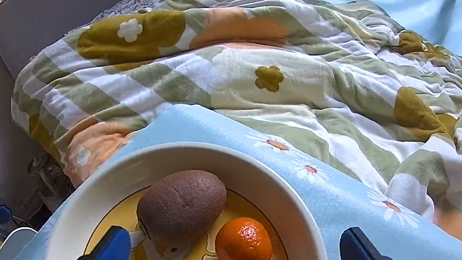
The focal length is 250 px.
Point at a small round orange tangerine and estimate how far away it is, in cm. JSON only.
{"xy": [243, 246], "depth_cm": 13.7}
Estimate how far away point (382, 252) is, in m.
0.159
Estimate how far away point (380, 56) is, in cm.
66.5
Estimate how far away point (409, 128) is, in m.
0.444
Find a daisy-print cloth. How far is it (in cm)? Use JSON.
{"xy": [374, 207], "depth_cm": 18.5}
